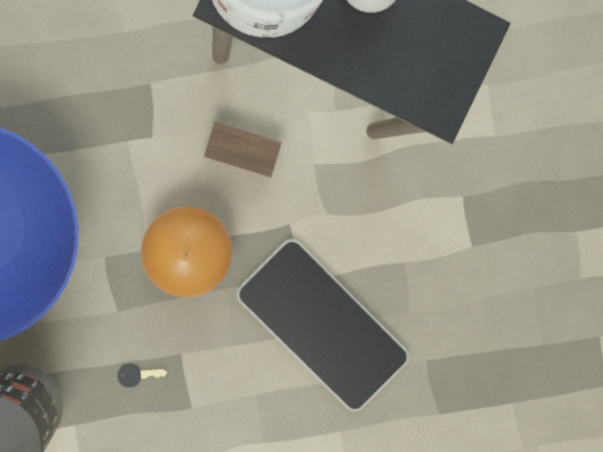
Input: How far is the key located at [135, 375] from me, looking through this camera?
Output: Approximately 110.9 centimetres.
Input: What's the camera depth reading for the phone located at [322, 325]?
Output: Approximately 111.4 centimetres.
Input: Is the block located at [242, 149] less than 200 centimetres away from where the picture was taken?
Output: yes
Input: distance the spot at [37, 18] and the block located at [242, 149]
Output: roughly 21.3 centimetres
